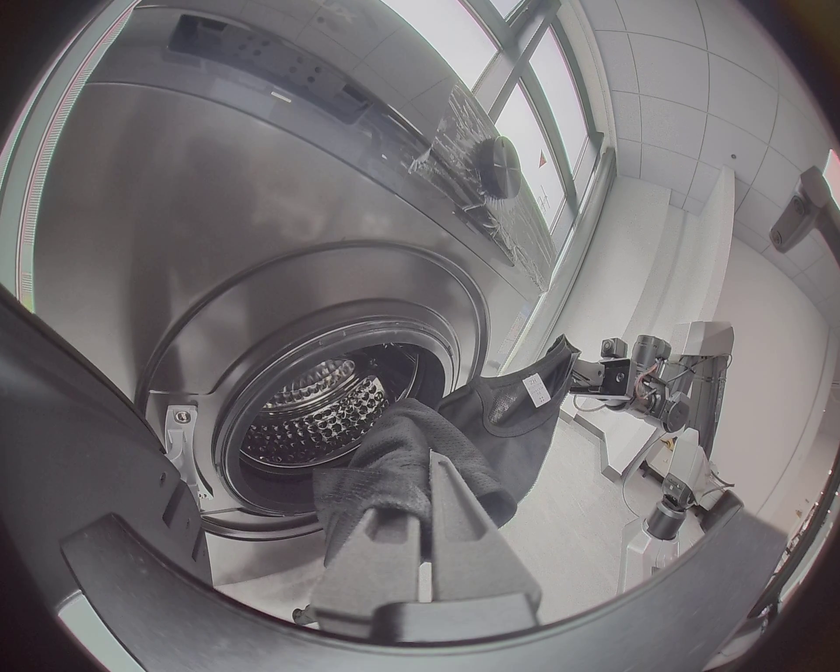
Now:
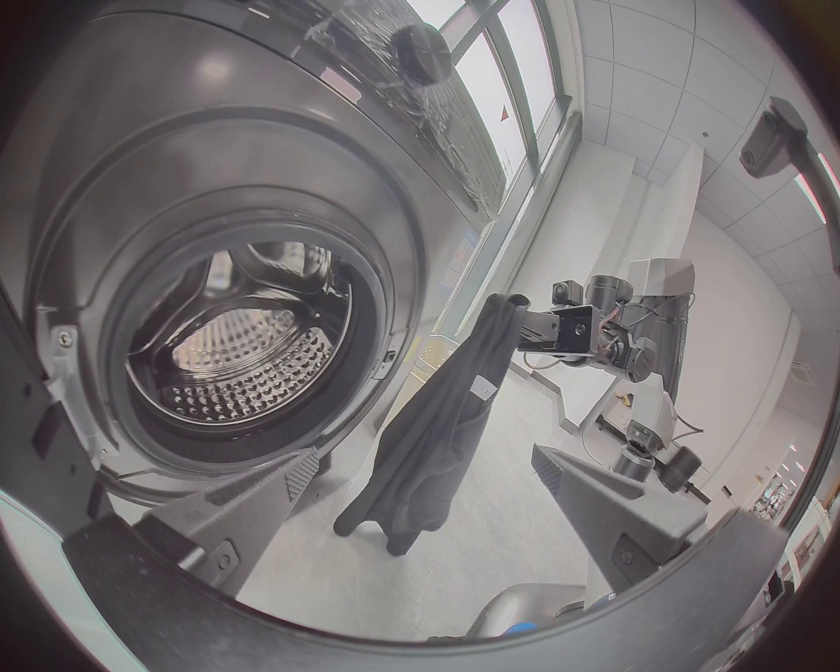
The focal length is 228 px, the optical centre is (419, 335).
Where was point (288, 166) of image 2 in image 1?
[393, 286]
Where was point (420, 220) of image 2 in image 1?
[486, 308]
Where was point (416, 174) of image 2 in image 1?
[487, 274]
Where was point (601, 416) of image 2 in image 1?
[645, 462]
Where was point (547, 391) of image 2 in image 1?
[589, 435]
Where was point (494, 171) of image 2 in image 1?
[546, 248]
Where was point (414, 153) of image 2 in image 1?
[487, 258]
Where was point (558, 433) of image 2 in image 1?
[600, 481]
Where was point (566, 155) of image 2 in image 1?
[603, 193]
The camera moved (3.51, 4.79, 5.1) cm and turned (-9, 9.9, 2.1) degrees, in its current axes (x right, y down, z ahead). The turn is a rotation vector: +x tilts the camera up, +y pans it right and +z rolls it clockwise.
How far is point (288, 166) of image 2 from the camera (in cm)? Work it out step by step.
In image 1: (393, 286)
Lens distortion: too large to triangulate
Depth by eye ≈ 12.1 cm
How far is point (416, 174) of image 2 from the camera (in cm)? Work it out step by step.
In image 1: (487, 274)
Lens distortion: too large to triangulate
Depth by eye ≈ 19.9 cm
